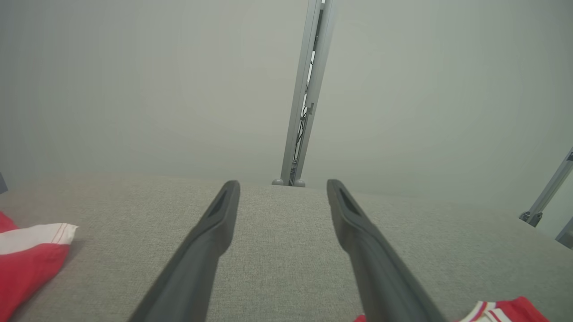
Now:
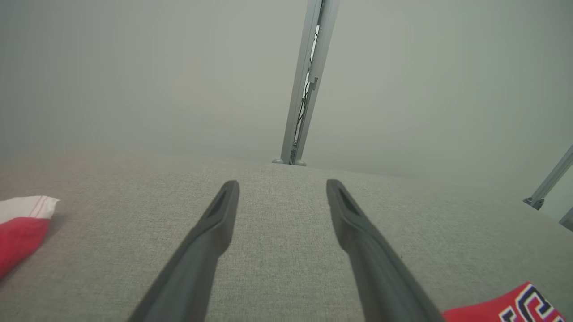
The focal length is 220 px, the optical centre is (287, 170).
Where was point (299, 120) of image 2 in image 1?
[298, 139]
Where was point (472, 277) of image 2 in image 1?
[459, 294]
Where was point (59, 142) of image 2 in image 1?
[69, 166]
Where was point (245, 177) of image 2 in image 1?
[246, 200]
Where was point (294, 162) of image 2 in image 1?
[294, 181]
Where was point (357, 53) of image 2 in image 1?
[350, 80]
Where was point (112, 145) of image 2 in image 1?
[119, 167]
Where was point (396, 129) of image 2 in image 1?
[391, 148]
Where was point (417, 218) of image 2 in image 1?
[409, 237]
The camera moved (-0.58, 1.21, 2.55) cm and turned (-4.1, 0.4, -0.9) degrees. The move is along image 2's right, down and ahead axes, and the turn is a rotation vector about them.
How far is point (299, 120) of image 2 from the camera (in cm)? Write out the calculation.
Match in image 1: (298, 139)
Lens distortion: small
Without the rotation = (298, 139) rotated by (4.1, -0.4, 0.9) degrees = (297, 123)
Disparity in y = 123 − 120 = 3 px, too small to triangulate
Depth by eye ≈ 67.4 cm
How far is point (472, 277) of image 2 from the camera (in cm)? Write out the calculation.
Match in image 1: (459, 294)
Lens distortion: too large to triangulate
Depth by eye ≈ 23.1 cm
